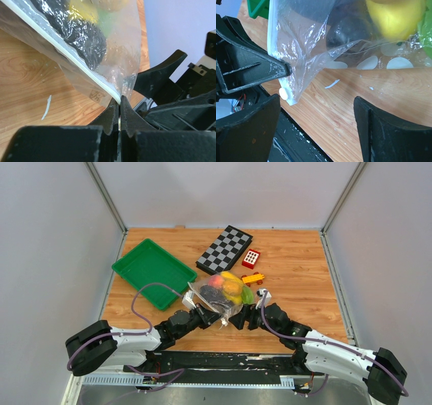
far object the spot at (207, 101) vs the spot at (163, 7) = The spot at (163, 7).
closest to lens, the spot at (170, 117) or the spot at (155, 64) = The spot at (170, 117).
the spot at (183, 58) depth from viewpoint = 23.7 cm.
